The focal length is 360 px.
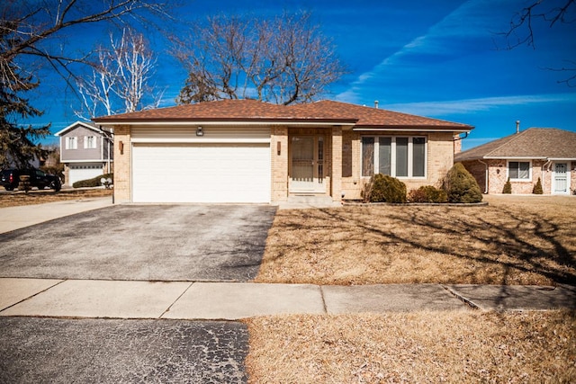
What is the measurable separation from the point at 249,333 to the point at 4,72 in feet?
42.9

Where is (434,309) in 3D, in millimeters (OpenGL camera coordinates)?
(1753, -1413, -4289)

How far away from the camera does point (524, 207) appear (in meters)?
13.8

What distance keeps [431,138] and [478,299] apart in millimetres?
12595

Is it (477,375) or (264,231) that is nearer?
(477,375)

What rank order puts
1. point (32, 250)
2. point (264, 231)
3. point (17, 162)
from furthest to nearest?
point (17, 162), point (264, 231), point (32, 250)

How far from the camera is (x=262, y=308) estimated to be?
444 cm

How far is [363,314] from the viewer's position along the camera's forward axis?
163 inches

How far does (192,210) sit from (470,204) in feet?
34.5

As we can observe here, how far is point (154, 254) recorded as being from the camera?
7164 millimetres

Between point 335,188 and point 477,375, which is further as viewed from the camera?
point 335,188

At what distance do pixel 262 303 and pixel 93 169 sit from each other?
43.9m

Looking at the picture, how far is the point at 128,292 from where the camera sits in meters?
5.04

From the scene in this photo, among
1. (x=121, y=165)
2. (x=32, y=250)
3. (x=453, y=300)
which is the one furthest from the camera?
(x=121, y=165)

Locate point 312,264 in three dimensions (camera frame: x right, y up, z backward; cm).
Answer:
(44, -130, -636)

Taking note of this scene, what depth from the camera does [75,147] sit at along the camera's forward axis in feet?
136

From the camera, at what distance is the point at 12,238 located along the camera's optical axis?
834 centimetres

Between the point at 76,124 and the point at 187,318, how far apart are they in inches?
1767

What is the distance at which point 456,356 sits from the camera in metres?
3.16

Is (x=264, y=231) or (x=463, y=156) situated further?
(x=463, y=156)

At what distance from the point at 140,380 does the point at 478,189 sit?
14.8m

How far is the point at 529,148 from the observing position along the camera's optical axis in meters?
25.1

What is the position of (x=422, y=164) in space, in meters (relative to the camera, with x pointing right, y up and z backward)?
(6.03, 1.25, -16.05)
